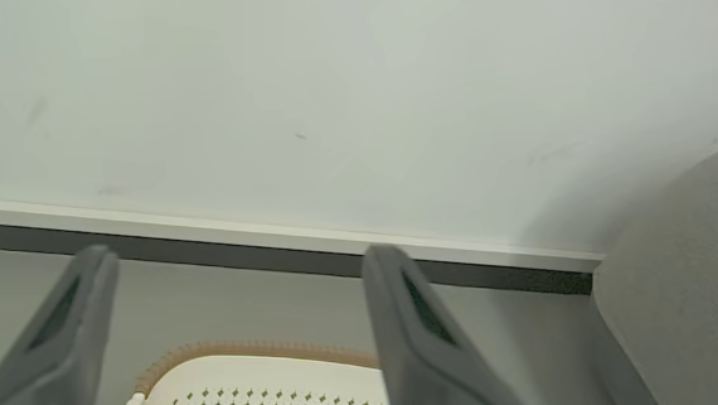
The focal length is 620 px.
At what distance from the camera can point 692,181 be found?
2.204 ft

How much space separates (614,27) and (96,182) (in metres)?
0.570

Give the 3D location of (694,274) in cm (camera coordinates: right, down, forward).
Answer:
(30.4, 6.7, 63.4)

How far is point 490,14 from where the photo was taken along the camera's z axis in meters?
0.646

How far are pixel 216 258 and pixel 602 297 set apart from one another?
0.443 meters

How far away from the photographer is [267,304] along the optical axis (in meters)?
0.744

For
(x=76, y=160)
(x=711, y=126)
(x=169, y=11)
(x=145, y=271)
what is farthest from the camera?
(x=711, y=126)

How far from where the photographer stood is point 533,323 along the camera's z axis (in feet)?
2.848

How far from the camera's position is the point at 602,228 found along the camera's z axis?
2.882 ft

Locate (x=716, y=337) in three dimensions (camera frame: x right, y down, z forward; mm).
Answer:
(308, 119, 603)

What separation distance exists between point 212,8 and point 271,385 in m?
0.351

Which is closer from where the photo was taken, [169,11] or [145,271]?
[169,11]

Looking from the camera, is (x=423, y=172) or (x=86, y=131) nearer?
(x=86, y=131)

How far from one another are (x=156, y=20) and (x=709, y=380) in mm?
596

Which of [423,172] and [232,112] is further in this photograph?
[423,172]

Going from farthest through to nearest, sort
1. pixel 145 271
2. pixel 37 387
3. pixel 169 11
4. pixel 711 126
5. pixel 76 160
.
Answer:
pixel 711 126 > pixel 145 271 > pixel 76 160 > pixel 169 11 > pixel 37 387

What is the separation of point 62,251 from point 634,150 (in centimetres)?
69.3

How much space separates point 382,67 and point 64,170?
1.189 ft

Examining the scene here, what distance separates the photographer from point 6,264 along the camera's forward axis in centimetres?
66.2

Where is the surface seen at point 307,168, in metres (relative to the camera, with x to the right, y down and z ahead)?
(-0.059, -0.040, 0.713)

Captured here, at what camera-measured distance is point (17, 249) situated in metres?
0.680

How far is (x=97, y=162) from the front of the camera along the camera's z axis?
0.640 metres

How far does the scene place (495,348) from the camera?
2.638 ft
